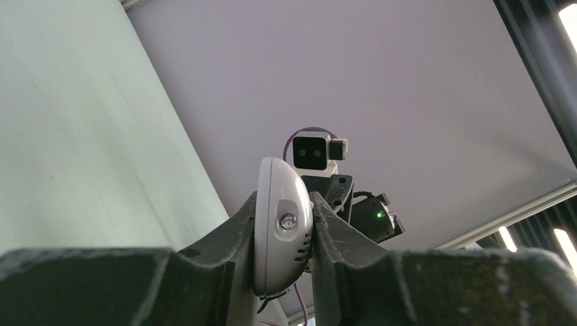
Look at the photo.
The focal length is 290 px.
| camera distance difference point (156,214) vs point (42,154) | 159mm |
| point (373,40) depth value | 812mm |
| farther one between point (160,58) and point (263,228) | point (160,58) |
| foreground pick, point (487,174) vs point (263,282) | point (263,282) |
